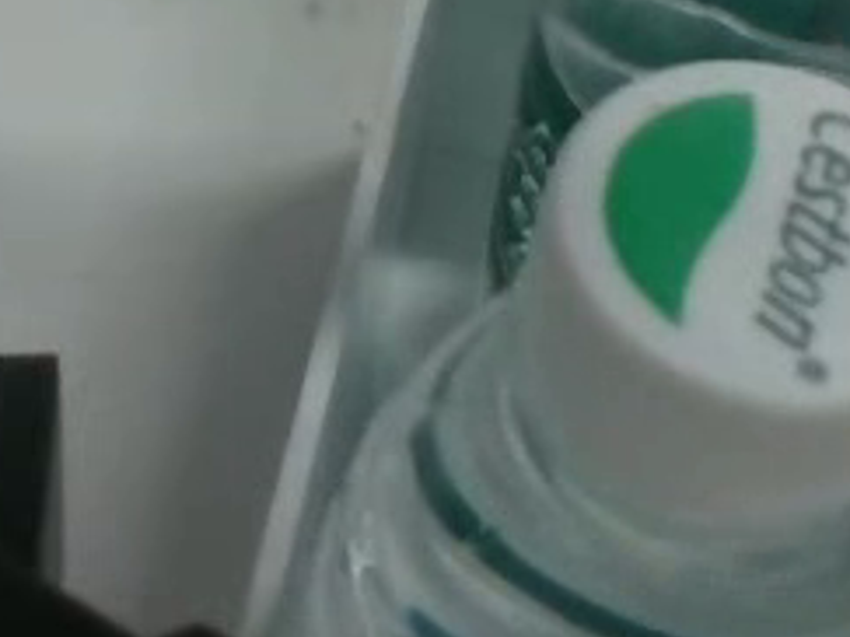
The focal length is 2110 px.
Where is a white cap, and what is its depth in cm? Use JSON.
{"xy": [750, 295], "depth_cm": 15.1}
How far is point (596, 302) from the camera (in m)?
0.154
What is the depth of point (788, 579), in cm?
17.0
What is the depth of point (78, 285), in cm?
37.8
